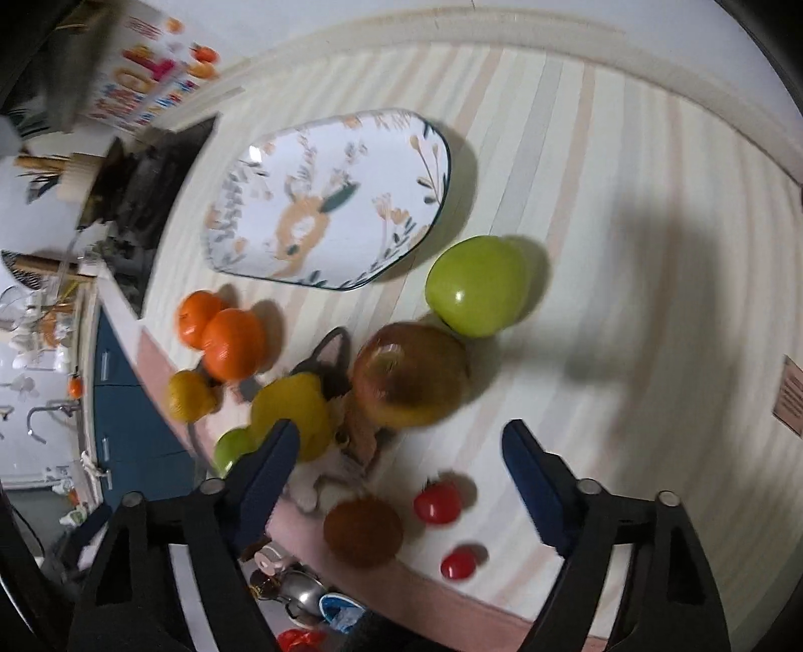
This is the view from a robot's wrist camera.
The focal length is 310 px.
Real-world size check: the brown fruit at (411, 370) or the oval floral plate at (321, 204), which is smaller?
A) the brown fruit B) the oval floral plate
A
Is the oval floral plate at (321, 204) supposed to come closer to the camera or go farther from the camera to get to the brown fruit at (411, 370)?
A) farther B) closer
B
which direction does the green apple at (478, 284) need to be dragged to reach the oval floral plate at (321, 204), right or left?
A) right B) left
B
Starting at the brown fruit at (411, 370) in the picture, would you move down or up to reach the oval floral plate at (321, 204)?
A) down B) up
B
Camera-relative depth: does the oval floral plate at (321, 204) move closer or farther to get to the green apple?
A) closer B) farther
A
